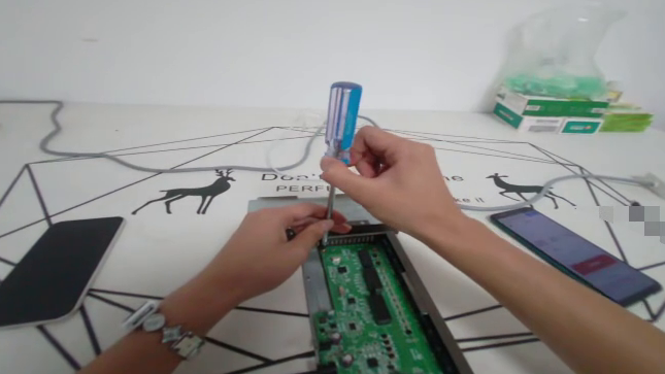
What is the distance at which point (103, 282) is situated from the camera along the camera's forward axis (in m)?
0.332

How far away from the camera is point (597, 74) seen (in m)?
0.671

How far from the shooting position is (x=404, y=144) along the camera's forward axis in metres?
0.241

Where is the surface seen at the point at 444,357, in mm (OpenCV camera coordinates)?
(82, 163, 268)

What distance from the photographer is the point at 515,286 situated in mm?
226

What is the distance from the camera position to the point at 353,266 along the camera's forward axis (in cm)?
35.2

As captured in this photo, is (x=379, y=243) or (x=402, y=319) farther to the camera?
(x=379, y=243)

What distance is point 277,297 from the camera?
1.064 ft

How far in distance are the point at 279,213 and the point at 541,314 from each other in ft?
0.663

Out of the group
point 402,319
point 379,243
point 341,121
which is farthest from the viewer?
point 379,243

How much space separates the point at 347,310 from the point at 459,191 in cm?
29.1

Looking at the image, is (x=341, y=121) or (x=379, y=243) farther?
(x=379, y=243)

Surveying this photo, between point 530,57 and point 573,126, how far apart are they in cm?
23.3

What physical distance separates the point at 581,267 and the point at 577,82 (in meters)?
0.576

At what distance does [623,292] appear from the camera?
0.336 metres

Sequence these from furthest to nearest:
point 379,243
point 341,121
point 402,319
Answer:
point 379,243 → point 402,319 → point 341,121

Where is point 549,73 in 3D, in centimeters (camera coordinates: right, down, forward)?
(49.7, -34.2, 71.8)

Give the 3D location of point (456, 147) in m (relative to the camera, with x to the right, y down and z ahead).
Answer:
(0.247, -0.103, 0.652)

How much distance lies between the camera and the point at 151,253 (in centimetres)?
36.3

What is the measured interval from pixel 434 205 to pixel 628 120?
2.672ft

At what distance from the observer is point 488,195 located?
0.494 m

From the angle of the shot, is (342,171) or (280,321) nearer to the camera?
(342,171)

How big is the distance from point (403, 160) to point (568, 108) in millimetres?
681
